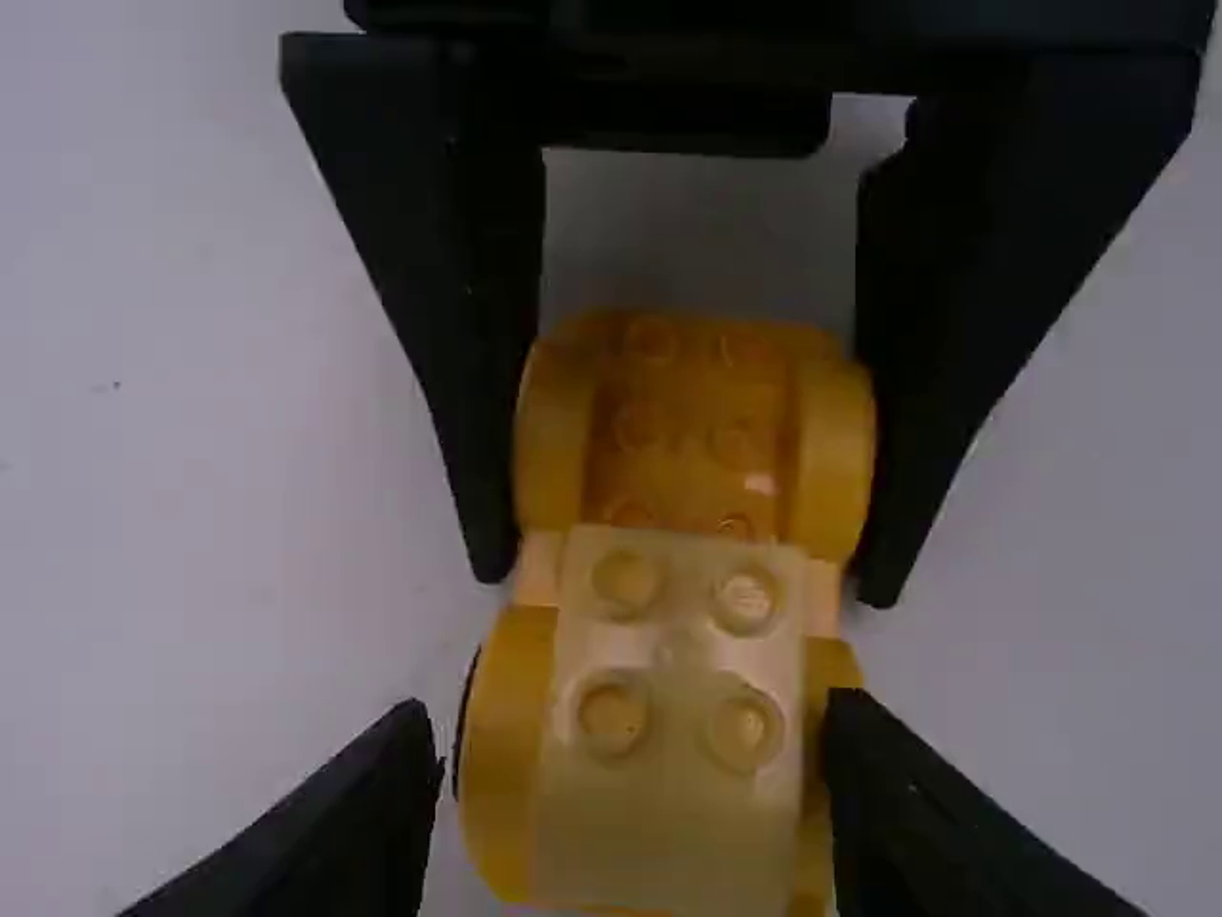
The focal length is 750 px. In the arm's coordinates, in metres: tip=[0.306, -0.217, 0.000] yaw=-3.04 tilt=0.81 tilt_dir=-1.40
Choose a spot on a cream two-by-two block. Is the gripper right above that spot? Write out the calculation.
Cream two-by-two block: pixel (669, 767)
Spot straight below the gripper: (631, 736)
Offset right in the image ≈ 0.005 m
Offset up in the image ≈ -0.003 m
Image right, in the arm's axes = (cos(yaw), sin(yaw)) = (cos(-3.04), sin(-3.04)) = (-0.995, -0.101)
Image up, in the arm's axes = (-sin(yaw), cos(yaw)) = (0.101, -0.995)
Move = offset right · image right + offset up · image up = 0.005 · (-0.995, -0.101) + (-0.003) · (0.101, -0.995) = (-0.005, 0.002) m
New position = tip + move = (0.306, -0.217) + (-0.005, 0.002) = (0.301, -0.215) m
Distance to move = √((-0.005)² + 0.002²) = 0.005 m
Lined up (within 0.02 m)? 0.005 < 0.02, so yes
